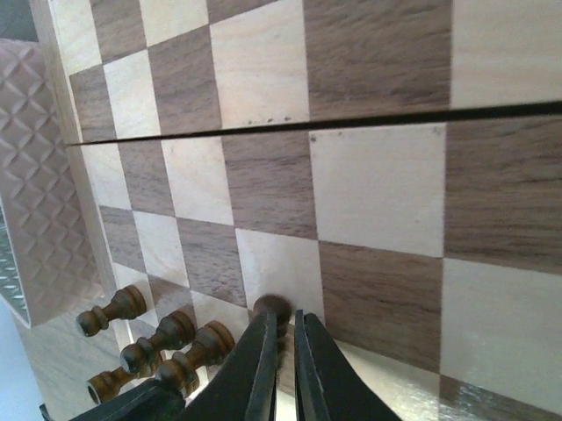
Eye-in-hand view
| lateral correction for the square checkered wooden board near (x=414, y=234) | right |
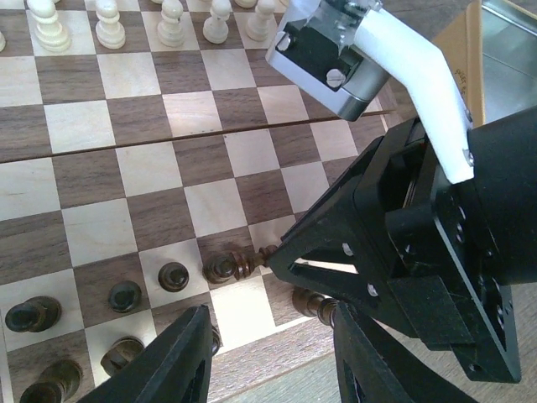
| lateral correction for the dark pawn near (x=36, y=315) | left |
